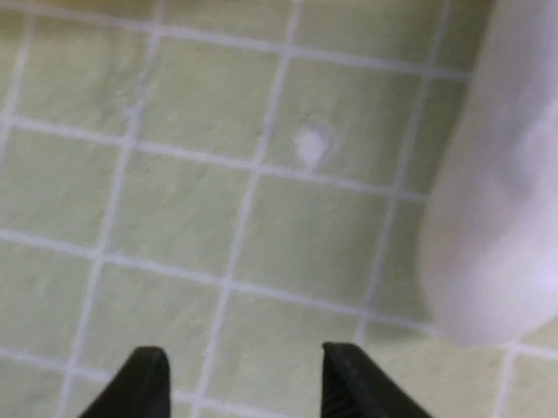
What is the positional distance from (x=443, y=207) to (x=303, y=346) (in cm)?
7.0

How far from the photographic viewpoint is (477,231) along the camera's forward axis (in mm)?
192

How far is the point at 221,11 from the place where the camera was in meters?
0.246

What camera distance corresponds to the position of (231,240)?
241mm

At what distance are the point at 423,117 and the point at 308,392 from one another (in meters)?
0.102

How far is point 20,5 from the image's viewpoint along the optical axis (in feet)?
0.829

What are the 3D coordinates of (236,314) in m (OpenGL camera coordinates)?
(-0.015, -0.037, -0.240)

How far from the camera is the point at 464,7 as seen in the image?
23.9cm

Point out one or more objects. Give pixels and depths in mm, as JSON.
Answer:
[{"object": "radish", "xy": [544, 162], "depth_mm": 182}]

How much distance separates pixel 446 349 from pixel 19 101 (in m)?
0.178

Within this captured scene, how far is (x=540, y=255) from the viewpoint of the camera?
0.607 feet

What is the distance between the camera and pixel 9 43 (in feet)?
0.828

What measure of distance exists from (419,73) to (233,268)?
93 mm

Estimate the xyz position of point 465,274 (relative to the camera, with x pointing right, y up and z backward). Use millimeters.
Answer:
(52, -19, -197)

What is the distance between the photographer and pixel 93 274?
0.244 m
